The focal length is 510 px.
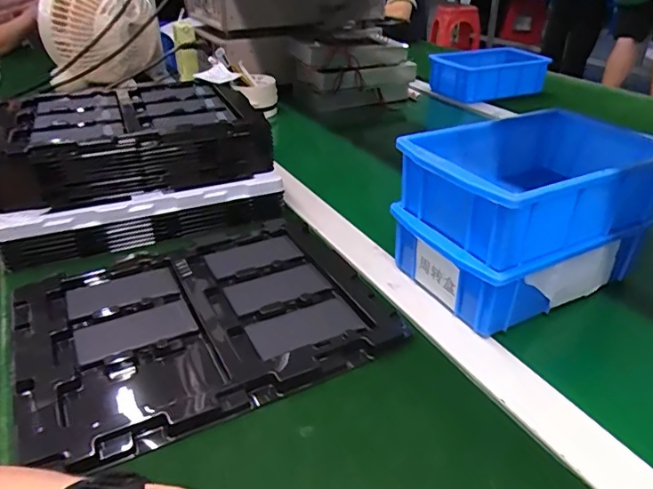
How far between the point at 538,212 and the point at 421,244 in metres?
0.110

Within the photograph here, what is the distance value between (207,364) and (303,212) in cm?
22.6

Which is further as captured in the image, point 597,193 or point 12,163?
point 12,163

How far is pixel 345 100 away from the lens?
916 millimetres

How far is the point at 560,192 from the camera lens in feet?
1.156

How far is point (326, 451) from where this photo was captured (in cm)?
32.3

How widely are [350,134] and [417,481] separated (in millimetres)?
733

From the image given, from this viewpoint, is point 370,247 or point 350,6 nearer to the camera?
point 370,247

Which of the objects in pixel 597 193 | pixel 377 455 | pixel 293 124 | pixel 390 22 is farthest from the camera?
pixel 390 22

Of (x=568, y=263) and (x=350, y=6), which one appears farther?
(x=350, y=6)

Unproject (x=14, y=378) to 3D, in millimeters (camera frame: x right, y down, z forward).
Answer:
(-218, 93, 354)

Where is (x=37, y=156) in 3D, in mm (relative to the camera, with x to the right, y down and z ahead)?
(-277, -84, 487)

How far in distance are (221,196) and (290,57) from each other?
0.530 meters

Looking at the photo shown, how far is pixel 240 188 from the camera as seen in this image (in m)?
0.556

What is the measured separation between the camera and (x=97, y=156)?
506mm

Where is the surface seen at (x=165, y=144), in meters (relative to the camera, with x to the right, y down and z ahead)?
(-0.166, -0.104, 0.526)

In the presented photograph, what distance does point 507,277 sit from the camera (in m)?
0.370

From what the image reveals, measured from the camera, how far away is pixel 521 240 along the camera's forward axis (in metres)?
0.361

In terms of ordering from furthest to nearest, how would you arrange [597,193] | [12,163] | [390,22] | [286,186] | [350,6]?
[390,22], [350,6], [286,186], [12,163], [597,193]

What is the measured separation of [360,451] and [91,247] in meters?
0.341

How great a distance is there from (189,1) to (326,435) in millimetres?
974

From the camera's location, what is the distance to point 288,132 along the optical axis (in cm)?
92.2

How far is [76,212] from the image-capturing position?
19.41 inches
